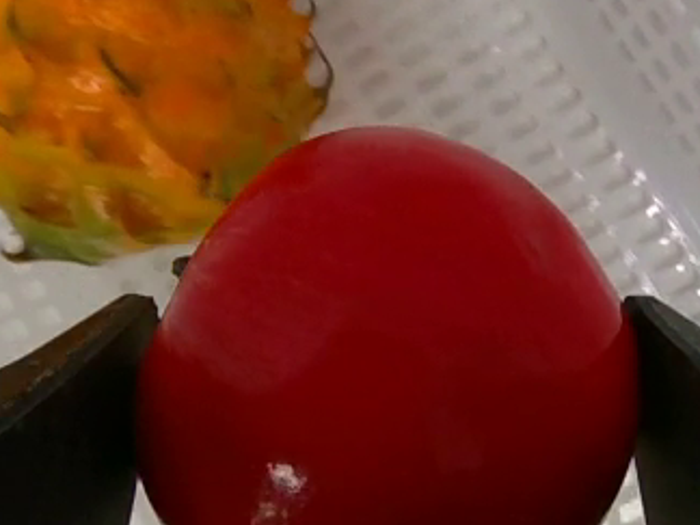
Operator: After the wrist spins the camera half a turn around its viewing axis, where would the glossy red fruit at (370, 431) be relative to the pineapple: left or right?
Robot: left
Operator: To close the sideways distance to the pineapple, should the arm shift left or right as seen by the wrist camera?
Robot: left
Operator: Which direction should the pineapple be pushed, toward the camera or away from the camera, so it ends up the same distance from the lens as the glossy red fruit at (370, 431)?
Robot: toward the camera
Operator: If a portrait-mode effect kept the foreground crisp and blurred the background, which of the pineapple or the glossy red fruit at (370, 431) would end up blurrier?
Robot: the pineapple
